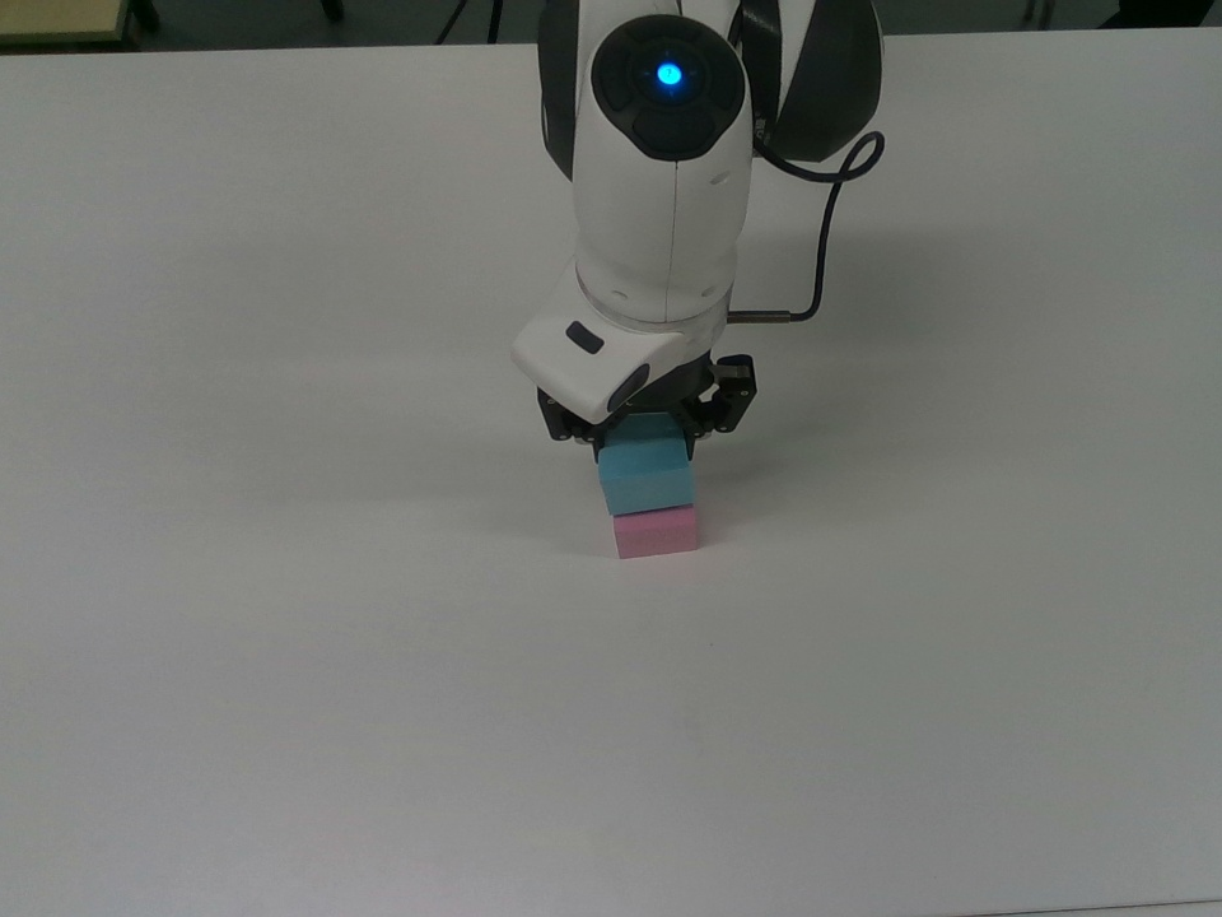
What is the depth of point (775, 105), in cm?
58.0
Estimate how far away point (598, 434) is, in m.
0.76
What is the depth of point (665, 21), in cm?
50.6
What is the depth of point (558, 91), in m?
0.55
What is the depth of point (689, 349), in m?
0.62
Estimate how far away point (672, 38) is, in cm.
50.1
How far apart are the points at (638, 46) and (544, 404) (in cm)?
27.2
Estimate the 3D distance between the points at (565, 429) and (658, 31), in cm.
30.7
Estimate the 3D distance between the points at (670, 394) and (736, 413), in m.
0.09
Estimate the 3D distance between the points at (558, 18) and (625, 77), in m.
0.10
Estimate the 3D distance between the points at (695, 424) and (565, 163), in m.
0.22
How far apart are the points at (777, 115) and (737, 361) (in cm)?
19.1
